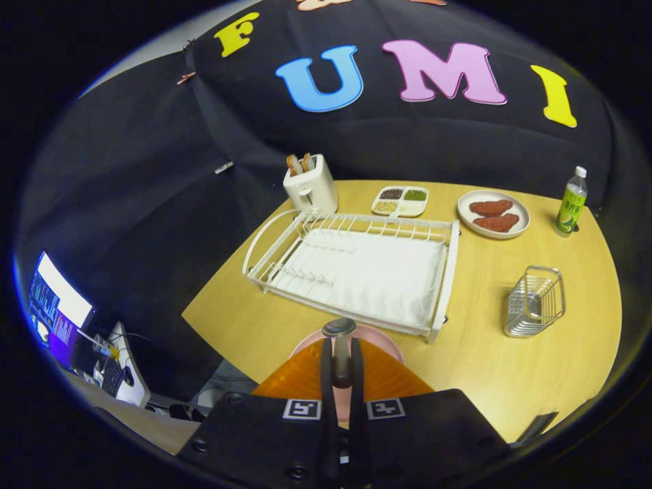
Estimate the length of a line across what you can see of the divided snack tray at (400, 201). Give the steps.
Actual span ≈ 16.0 cm
Edge pixels: (374, 200), (427, 202)
Apparent span = √((427 − 374)² + (202 − 200)²) = 53 px
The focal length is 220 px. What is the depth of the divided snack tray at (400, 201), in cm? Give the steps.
Distance = focal length × actual span ÷ apparent span = 220 × 16.0 ÷ 53 = 66.4 cm
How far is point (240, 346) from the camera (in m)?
0.400
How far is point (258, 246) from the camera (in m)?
0.663
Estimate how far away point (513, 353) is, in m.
0.251
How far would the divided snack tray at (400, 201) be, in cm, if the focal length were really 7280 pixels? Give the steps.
Distance = focal length × actual span ÷ apparent span = 7280 × 16.0 ÷ 53 = 2197.7 cm
